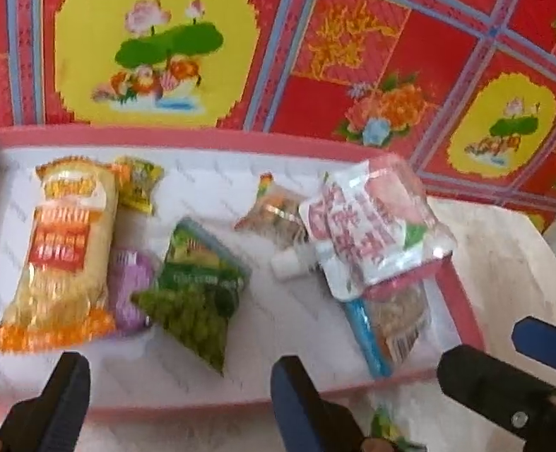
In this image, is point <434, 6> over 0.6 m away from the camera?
no
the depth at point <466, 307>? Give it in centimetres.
around 24.6 cm
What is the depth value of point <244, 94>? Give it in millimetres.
around 262 mm
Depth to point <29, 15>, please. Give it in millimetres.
around 180 mm
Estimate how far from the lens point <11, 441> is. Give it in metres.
around 0.068 m
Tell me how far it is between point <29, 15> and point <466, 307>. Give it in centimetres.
around 29.9 cm
